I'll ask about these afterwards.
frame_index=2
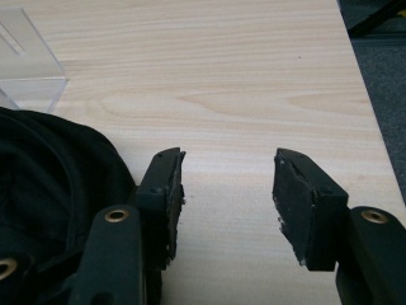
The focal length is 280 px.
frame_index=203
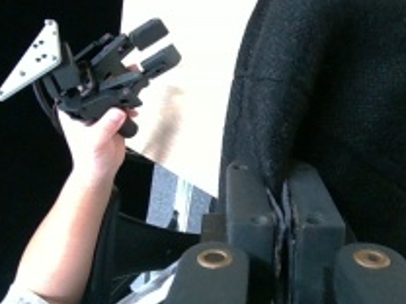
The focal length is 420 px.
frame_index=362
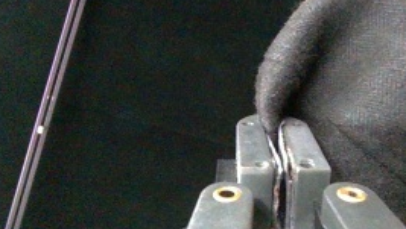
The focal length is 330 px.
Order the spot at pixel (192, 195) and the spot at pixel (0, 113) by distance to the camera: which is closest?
the spot at pixel (0, 113)

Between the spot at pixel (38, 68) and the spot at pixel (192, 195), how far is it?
70.8 cm

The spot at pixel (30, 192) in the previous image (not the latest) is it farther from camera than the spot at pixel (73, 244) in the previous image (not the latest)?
yep

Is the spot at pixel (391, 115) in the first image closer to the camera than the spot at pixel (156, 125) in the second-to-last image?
nope

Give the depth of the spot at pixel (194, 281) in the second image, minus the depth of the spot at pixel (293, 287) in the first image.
-7.2 cm

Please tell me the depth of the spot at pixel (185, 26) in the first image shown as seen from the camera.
28.4 cm

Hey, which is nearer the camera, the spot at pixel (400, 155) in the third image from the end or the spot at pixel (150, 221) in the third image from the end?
the spot at pixel (150, 221) in the third image from the end

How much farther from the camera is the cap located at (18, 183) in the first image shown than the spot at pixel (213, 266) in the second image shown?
8.8 cm

